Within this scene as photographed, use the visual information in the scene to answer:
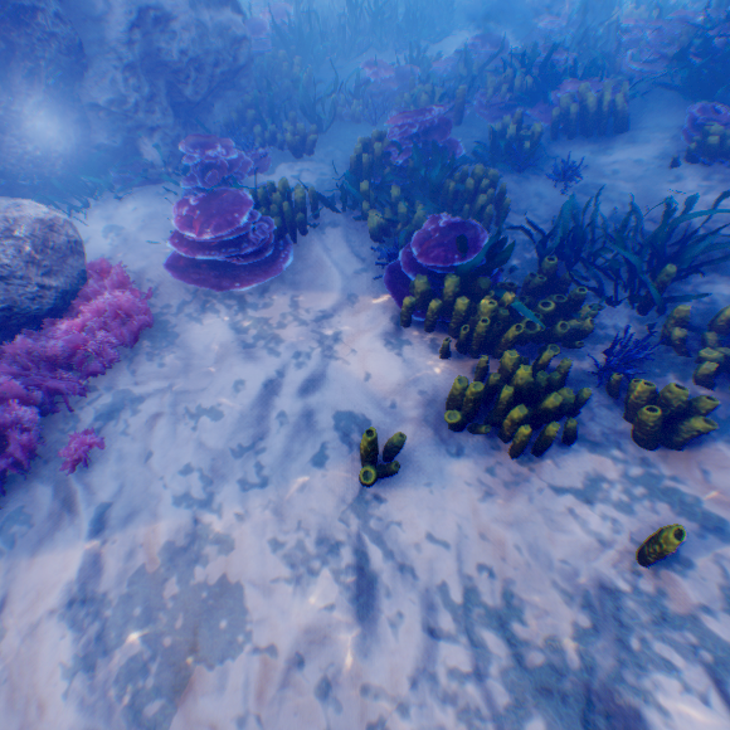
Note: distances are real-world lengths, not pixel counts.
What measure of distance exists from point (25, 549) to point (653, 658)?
195 inches

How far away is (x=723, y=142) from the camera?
5.47m

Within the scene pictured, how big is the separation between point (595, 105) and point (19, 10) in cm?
849

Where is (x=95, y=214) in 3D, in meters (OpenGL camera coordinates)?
(-4.62, 2.58, -6.62)

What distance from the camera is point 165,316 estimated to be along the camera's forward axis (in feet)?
16.7

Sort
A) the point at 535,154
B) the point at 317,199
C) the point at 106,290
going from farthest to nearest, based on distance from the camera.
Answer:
the point at 535,154, the point at 317,199, the point at 106,290

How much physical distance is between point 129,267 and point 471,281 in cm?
454

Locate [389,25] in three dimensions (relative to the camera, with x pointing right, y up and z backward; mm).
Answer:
(683, 9657, -11133)

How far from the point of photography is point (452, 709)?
9.02 feet

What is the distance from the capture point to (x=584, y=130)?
700 cm

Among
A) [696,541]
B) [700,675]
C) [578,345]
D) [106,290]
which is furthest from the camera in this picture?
[106,290]

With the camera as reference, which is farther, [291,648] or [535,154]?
[535,154]

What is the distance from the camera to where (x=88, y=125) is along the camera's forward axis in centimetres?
650

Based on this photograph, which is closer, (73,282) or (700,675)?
(700,675)

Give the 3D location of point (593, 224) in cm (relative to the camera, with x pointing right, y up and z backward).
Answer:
(296, 183, -528)

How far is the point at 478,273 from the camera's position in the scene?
450 centimetres

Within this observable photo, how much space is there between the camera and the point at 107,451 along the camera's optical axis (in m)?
3.96

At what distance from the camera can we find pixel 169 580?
3.27 meters

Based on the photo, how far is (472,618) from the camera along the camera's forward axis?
121 inches

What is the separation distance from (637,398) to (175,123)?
8185mm

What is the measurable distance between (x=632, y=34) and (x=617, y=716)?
37.0 ft

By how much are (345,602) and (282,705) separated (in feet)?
2.40
